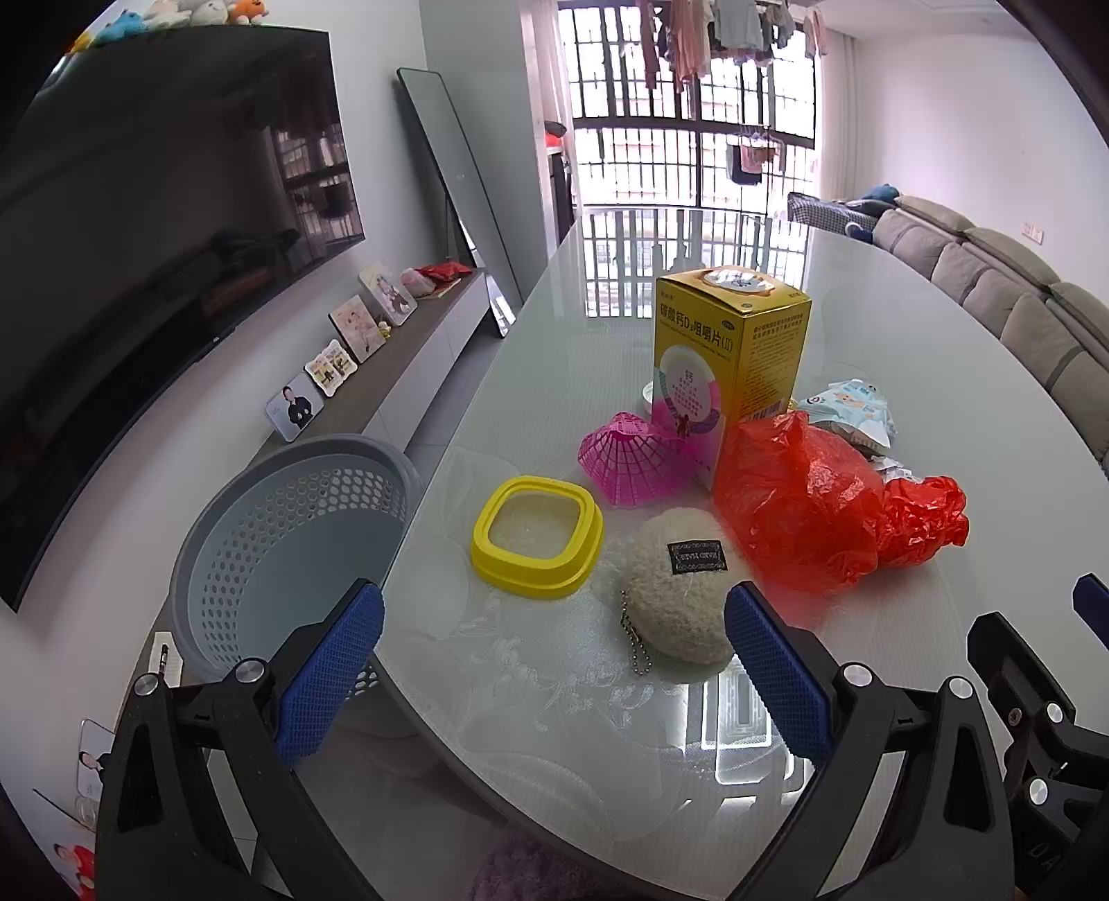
Question: Bucketing x into two bins where bin 0 is the left half, which does the red plastic bag near column 798, row 498 fall in, column 1 or column 0?
Answer: column 1

Question: If the camera rolled a full turn around its lens axis, which side of the image would the yellow box near column 729, row 330 be on, right or left?
Answer: right

Question: Where would the red plastic bag near column 798, row 498 land, bottom or top, once the image is given a quarter-turn counterclockwise?
Answer: top

